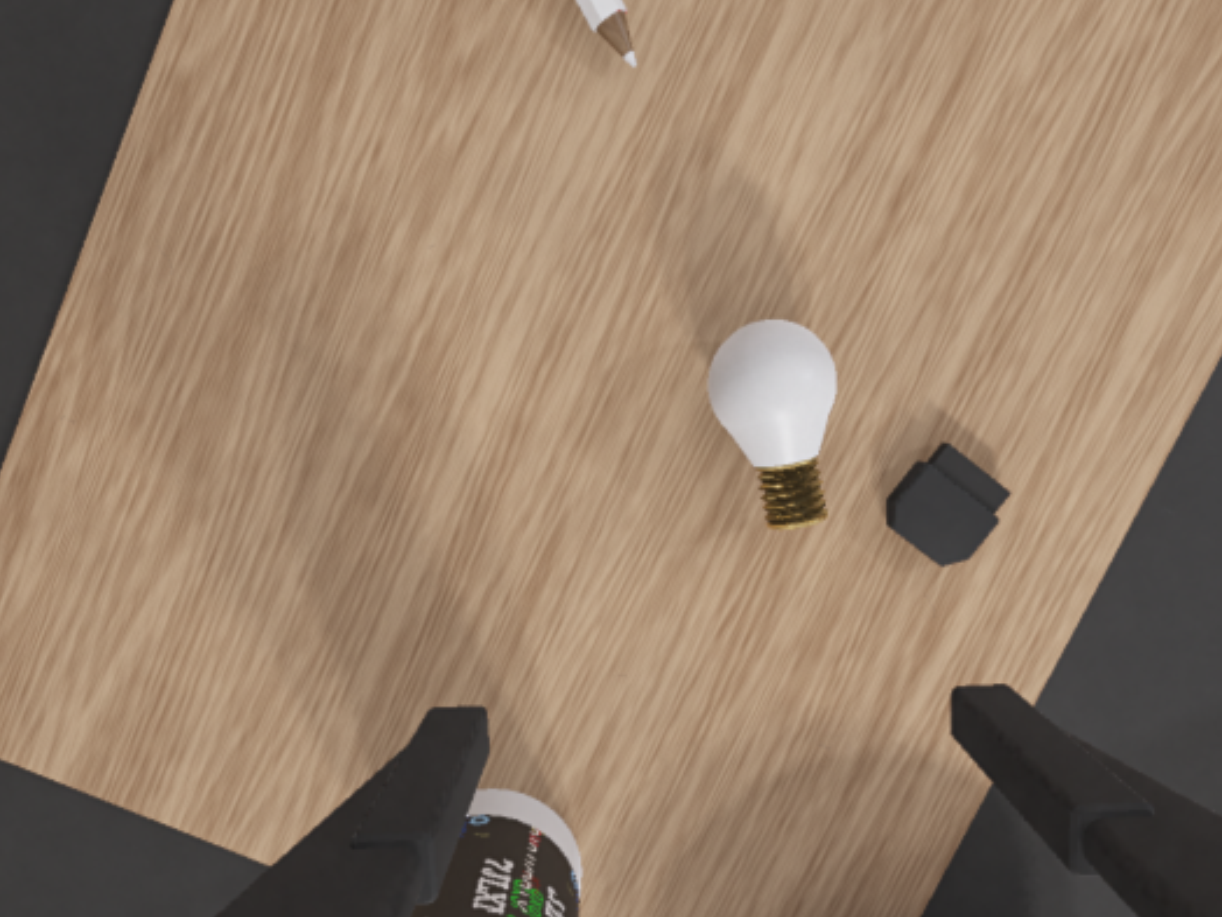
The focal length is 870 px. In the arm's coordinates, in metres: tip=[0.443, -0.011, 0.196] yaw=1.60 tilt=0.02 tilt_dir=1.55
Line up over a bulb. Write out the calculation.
Bulb: pixel (777, 414)
Spot straight below the gripper: (663, 536)
Error right in the picture ≈ 0.027 m
Error up in the picture ≈ 0.035 m
Picture right, in the arm's axes = (cos(yaw), sin(yaw)) = (cos(1.60), sin(1.60)) = (-0.029, 1.000)
Picture up, in the arm's axes = (-sin(yaw), cos(yaw)) = (-1.000, -0.029)
Move = error right * picture right + error up * picture up = 0.027 * (-0.029, 1.000) + 0.035 * (-1.000, -0.029) = (-0.036, 0.026) m
Target = tip + move = (0.443, -0.011) + (-0.036, 0.026) = (0.407, 0.015) m
Length of the move = sqrt((-0.036)^2 + 0.026^2) = 0.044 m
Lined up before moving (within 0.02 m)? 0.044 >= 0.02, so no
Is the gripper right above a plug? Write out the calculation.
Plug: pixel (945, 507)
Spot straight below the gripper: (663, 536)
Error right in the picture ≈ 0.077 m
Error up in the picture ≈ 0.006 m
Picture right, in the arm's axes = (cos(yaw), sin(yaw)) = (cos(1.60), sin(1.60)) = (-0.029, 1.000)
Picture up, in the arm's axes = (-sin(yaw), cos(yaw)) = (-1.000, -0.029)
Move = error right * picture right + error up * picture up = 0.077 * (-0.029, 1.000) + 0.006 * (-1.000, -0.029) = (-0.008, 0.077) m
Target = tip + move = (0.443, -0.011) + (-0.008, 0.077) = (0.435, 0.066) m
Length of the move = sqrt((-0.008)^2 + 0.077^2) = 0.077 m
Lined up (within 0.02 m)? 0.077 >= 0.02, so no
